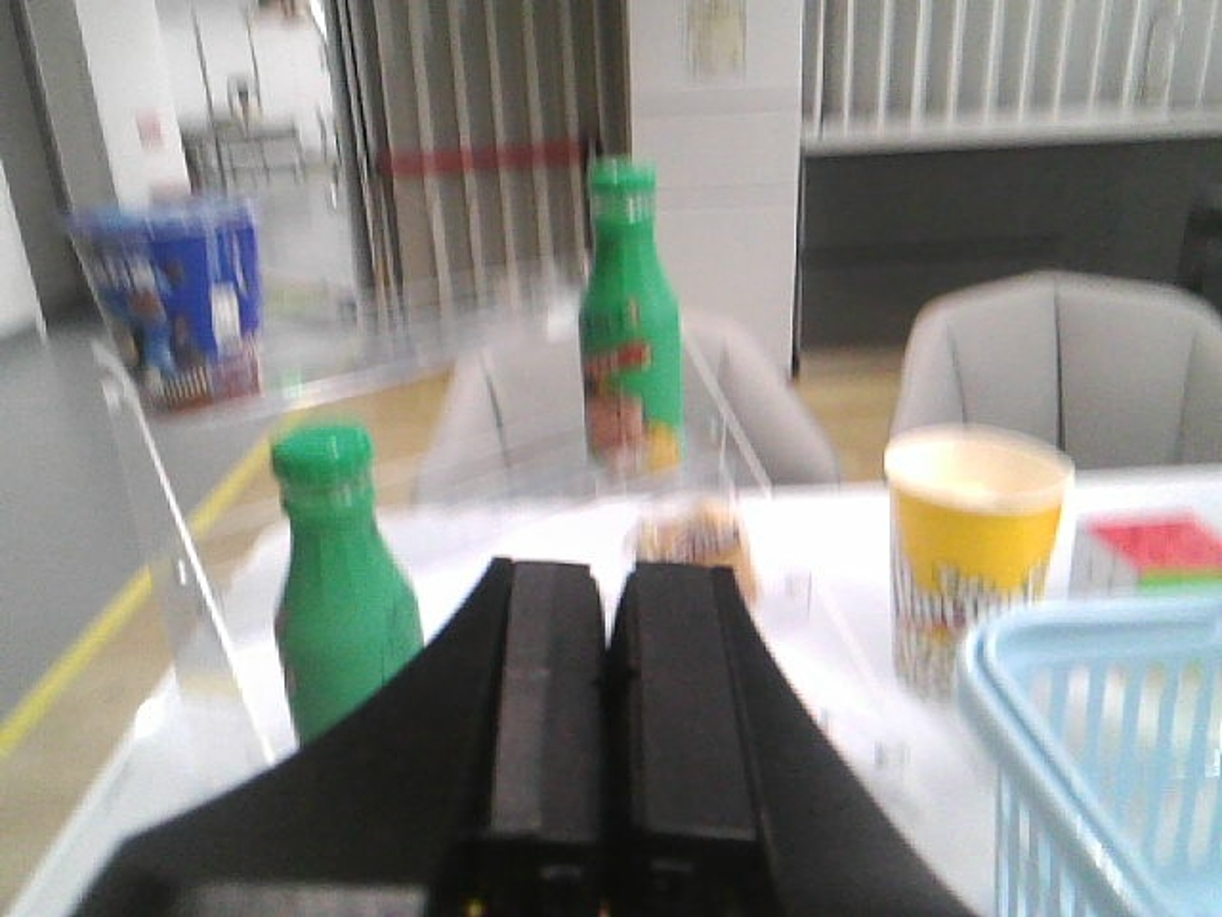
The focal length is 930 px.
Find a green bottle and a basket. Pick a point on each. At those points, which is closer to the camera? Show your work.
Green bottle: pixel (350, 616), depth ~ 41.6 cm
Basket: pixel (1093, 702), depth ~ 46.7 cm
Comparison: 41.6 < 46.7
Answer: green bottle
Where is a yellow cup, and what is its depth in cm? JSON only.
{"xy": [978, 507], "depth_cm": 59.8}
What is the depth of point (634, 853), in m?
0.07
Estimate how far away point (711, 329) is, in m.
1.17
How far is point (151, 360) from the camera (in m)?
0.49
